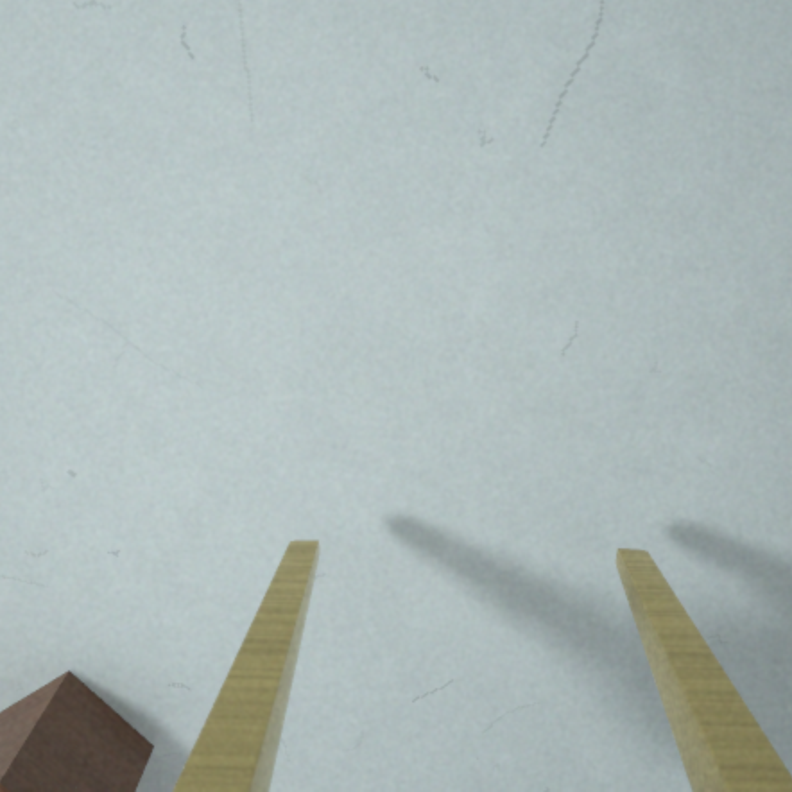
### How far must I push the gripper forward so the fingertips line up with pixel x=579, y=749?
2.4cm

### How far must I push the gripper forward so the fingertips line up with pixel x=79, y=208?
2.5cm

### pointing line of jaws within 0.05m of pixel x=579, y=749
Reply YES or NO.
NO

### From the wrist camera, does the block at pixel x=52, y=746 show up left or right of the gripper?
Left

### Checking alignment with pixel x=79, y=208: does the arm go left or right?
Left

